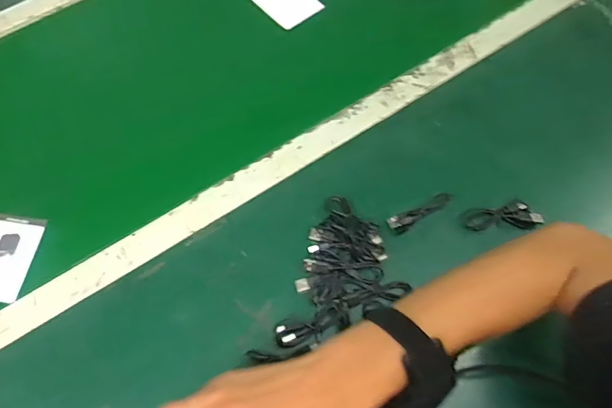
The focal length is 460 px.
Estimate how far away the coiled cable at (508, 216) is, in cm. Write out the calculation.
Opposite edges: (460, 219), (543, 217)
True span ≈ 9.1 cm
Apparent span = sqrt((543 - 460)^2 + (219 - 217)^2) = 83 px
Distance from the camera = focal length * true span / apparent span = 460 * 9.1 / 83 = 50.4 cm
